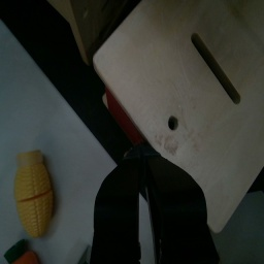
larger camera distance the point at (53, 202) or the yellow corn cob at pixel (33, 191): the point at (53, 202)
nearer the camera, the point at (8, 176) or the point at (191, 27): the point at (191, 27)
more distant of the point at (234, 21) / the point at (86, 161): the point at (86, 161)
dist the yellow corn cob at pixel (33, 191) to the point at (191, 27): 0.212 metres
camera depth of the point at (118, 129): 0.243 metres
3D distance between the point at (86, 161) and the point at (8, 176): 0.104 metres
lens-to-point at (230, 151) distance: 0.139 metres
